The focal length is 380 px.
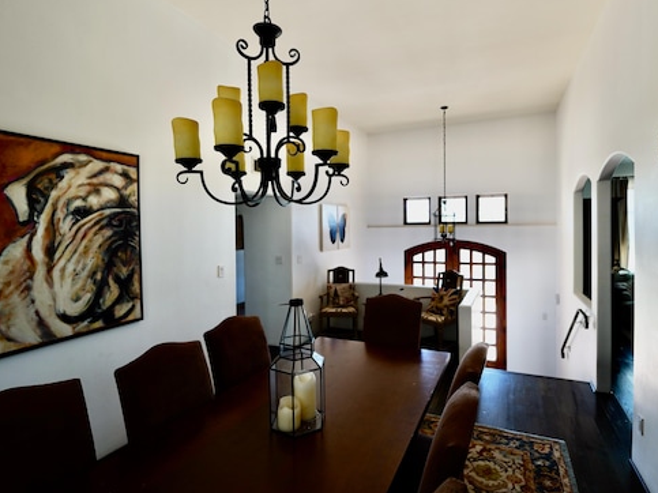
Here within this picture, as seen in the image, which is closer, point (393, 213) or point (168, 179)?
point (168, 179)

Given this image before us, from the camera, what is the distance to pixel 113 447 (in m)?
2.70

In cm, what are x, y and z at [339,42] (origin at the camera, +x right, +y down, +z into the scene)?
(12, -194, 358)

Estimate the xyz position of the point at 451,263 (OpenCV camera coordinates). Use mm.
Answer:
(2283, 310, 6831)

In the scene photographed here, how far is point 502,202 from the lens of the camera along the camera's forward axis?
6.39 meters

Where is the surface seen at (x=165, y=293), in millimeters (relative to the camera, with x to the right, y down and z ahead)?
(-1244, 360, 3056)

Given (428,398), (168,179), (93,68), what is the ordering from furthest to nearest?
(168,179)
(93,68)
(428,398)

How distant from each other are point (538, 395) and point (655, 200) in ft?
7.32

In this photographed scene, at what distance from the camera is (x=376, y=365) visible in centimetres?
227

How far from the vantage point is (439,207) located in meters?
6.76

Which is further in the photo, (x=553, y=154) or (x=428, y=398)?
(x=553, y=154)

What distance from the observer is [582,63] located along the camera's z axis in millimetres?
3776

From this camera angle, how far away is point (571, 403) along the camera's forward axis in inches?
127

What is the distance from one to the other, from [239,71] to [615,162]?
3.52 meters

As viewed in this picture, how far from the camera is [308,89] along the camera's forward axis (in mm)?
4878

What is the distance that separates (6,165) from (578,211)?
537 centimetres

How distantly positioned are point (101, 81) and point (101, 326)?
5.17 ft

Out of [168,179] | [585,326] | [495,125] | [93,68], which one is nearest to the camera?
[93,68]

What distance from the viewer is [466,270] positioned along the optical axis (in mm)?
6745

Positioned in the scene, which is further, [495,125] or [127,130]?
[495,125]

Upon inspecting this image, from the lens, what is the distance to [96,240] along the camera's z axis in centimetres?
252

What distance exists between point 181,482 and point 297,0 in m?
3.12

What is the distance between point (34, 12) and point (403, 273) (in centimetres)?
609
